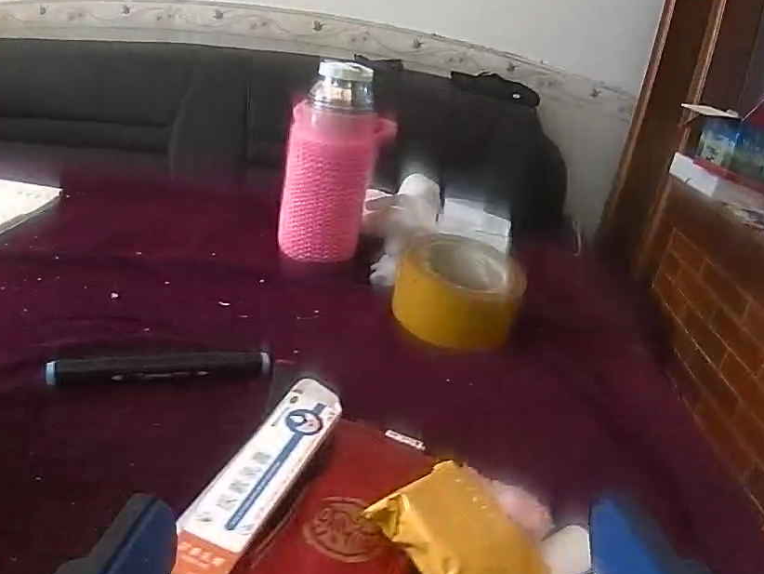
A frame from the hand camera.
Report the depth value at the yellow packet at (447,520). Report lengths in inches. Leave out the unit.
9.2
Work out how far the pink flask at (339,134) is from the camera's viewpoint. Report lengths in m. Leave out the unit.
0.462
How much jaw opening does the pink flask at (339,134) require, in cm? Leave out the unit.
7.8
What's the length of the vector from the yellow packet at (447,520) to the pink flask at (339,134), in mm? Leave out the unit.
348
